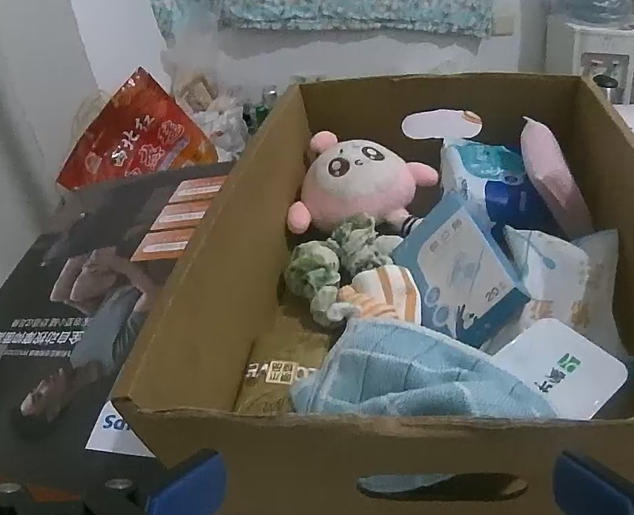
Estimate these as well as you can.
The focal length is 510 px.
[request] Find the distance between the spot at (573, 349) and the camera.
1: 117cm
2: 24cm
3: 53cm
[reply] 2: 24cm
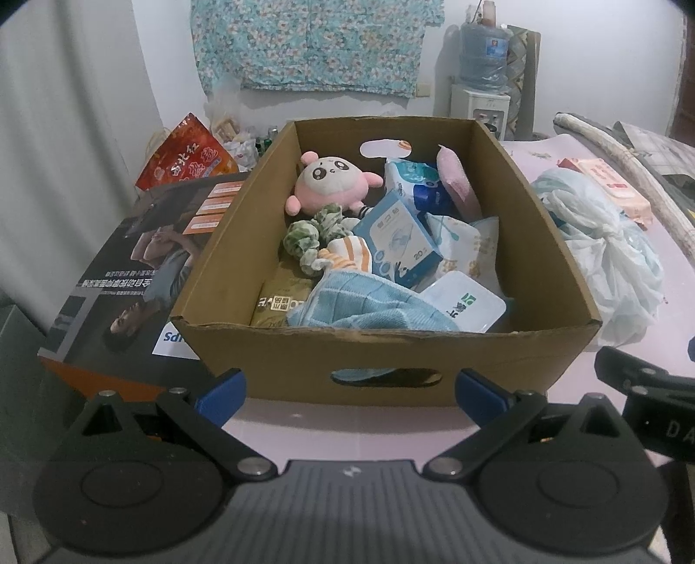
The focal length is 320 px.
[request] Find the distance between the spot at (489, 122) and the camera.
1: 85cm
2: 260cm
3: 149cm
4: 454cm
[reply] 3: 149cm
